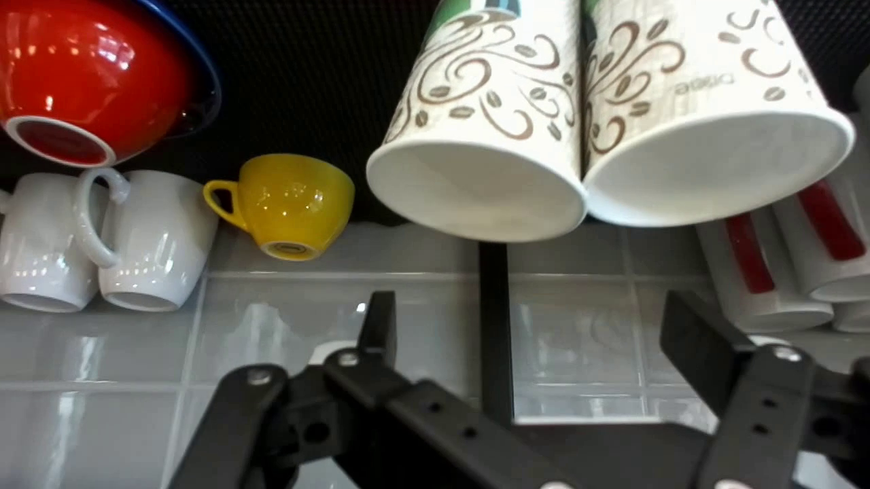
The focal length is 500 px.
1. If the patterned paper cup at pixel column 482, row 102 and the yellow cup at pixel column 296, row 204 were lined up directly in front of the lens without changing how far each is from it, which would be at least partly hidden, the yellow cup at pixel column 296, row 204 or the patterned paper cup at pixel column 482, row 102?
The yellow cup.
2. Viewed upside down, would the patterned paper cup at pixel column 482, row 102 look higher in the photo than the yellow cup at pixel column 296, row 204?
No.
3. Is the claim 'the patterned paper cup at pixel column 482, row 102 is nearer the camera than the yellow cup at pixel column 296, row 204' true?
Yes.
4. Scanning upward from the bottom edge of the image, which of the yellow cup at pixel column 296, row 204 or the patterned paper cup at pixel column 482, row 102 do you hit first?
The yellow cup.
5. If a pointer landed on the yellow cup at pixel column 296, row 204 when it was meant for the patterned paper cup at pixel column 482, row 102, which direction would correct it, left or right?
Right.
